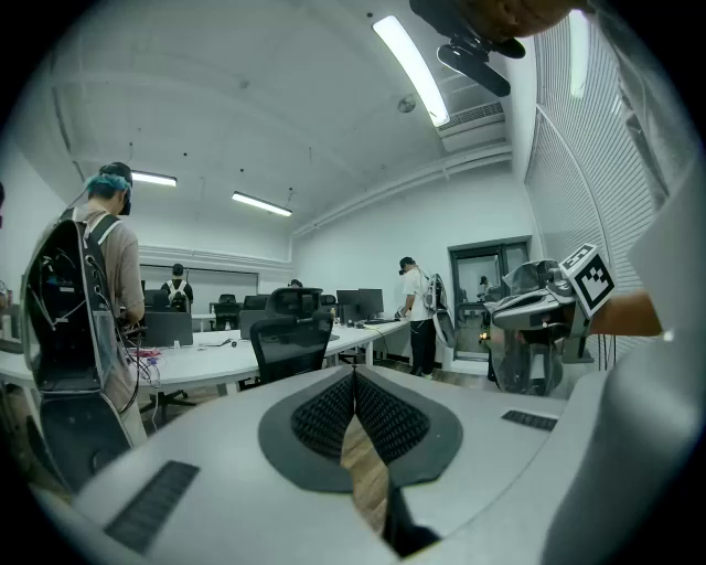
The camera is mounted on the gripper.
- Determine whether pixel (431, 263) is located at a distance greater than 100 centimetres from the camera. Write 1 for yes and 0 for no.
- 1
- Please tell me the depth of the long white table at (215, 361) as seen from the camera. Round it. Write numbers in words.
- Seventy-four centimetres.
- What's the distance to pixel (224, 316) from the camera position? Round it. Write numbers in words.
- Two hundred eighty-six centimetres.
- What's the camera's distance to pixel (487, 248)? Round it. Write numbers in words.
- Two hundred six centimetres.
- Measured from the camera, is pixel (205, 312) farther than pixel (235, 333)? Write 1 for yes and 0 for no.
- 1
- Estimate how far from the lens pixel (236, 224) is. Round it. Write numbers in words.
- Three hundred forty-two centimetres.
